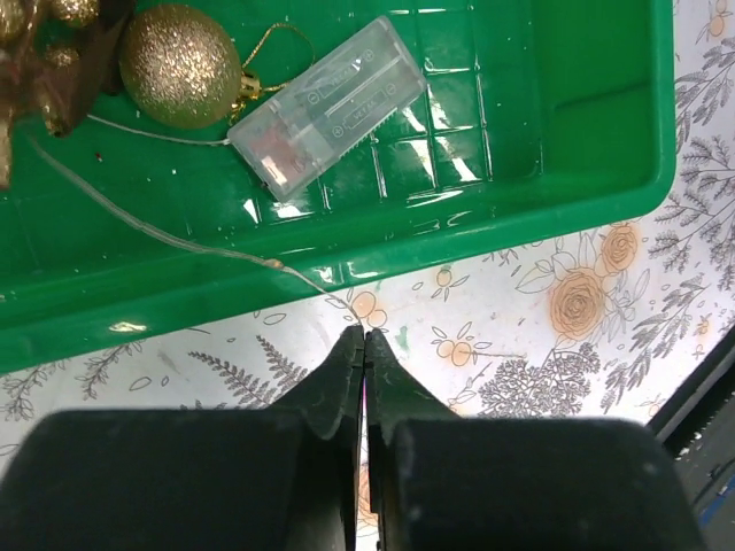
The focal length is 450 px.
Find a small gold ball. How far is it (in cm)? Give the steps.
Position in the image: (60, 54)
Opposite edges: (44, 55), (78, 55)
Size in pixels = 78 - 44 = 34 px
Physical size ~ 1.0 cm
Distance from the camera = focal length * physical size / size in pixels = 450 * 1.0 / 34 = 13.2 cm
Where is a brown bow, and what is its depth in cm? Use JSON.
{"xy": [62, 92], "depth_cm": 13.5}
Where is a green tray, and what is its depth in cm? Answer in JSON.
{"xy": [540, 132], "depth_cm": 21.9}
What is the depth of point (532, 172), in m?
0.22
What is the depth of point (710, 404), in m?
0.31
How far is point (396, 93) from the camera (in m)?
0.18
